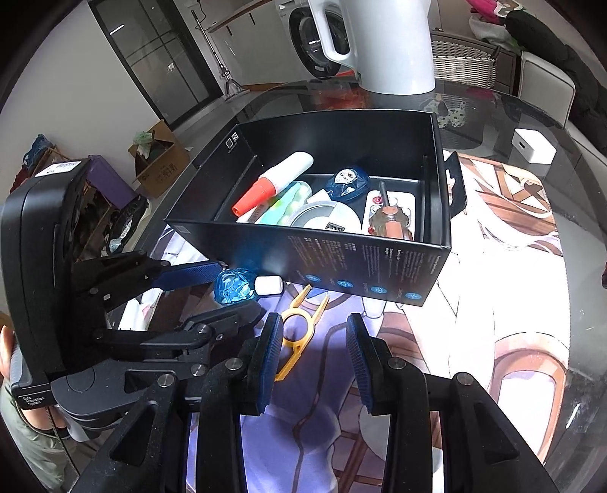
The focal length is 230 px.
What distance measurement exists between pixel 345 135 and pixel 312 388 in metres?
0.190

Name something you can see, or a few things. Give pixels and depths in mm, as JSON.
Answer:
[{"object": "black box", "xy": [342, 262], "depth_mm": 117}, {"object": "blue bottle", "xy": [236, 286], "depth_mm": 168}]

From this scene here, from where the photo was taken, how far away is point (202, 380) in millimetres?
72

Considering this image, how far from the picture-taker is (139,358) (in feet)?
0.289

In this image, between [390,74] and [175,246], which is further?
[390,74]

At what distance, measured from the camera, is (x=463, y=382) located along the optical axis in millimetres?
61

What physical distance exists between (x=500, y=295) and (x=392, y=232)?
9.6 cm

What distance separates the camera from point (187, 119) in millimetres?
1770

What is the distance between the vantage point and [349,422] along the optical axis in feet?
0.387

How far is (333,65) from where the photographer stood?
0.849 metres

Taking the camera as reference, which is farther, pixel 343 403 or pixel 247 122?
pixel 247 122

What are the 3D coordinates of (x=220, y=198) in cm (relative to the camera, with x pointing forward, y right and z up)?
(18.8, -8.3, 5.7)

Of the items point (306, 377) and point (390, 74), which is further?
point (390, 74)

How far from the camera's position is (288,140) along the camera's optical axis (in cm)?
19.0

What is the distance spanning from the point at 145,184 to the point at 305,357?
4.922ft

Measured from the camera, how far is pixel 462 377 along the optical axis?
64 mm

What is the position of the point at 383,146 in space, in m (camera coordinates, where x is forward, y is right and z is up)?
(0.167, 0.056, 0.095)

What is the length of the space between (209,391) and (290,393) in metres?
0.086
